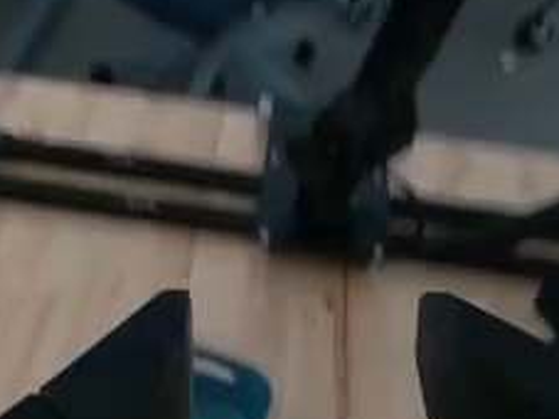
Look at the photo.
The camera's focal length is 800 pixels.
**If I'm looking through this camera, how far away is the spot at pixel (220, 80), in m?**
It's about 1.99 m away.

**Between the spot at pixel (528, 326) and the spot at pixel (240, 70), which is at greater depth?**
My answer is the spot at pixel (240, 70).

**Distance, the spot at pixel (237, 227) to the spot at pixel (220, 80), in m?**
Looks like 1.27 m.

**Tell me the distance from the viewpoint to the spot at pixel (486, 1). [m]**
The depth is 2.72 m.

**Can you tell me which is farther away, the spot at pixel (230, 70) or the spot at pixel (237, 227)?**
The spot at pixel (230, 70) is the more distant one.

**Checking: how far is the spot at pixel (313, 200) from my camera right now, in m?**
0.74 m or so.

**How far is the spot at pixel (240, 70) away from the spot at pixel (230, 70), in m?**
I get 0.03 m.

